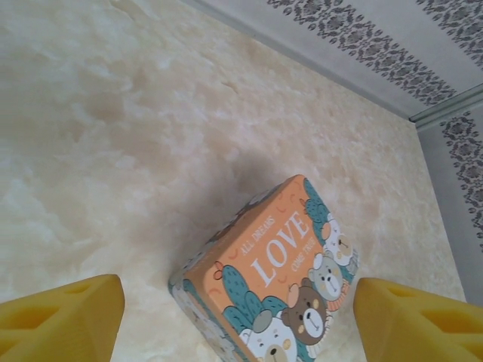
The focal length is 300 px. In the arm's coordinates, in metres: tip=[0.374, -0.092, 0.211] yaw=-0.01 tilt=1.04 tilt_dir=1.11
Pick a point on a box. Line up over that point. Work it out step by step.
Box: at (265, 279)
Spot straight below the gripper: (93, 307)
Offset right in the picture: about 0.118 m
Offset up in the picture: about 0.025 m
Picture right, in the arm's axes = (cos(yaw), sin(yaw)) = (cos(-0.01), sin(-0.01)) = (1.000, -0.010)
Picture up, in the arm's axes = (-sin(yaw), cos(yaw)) = (0.010, 1.000)
Move = offset right * picture right + offset up * picture up = 0.118 * (1.000, -0.010) + 0.025 * (0.010, 1.000) = (0.118, 0.024) m
Goal = tip + move = (0.374, -0.092) + (0.118, 0.024) = (0.492, -0.068) m
Distance to move = sqrt(0.118^2 + 0.024^2) = 0.120 m
Lined up already (within 0.02 m)? 0.120 >= 0.02, so no
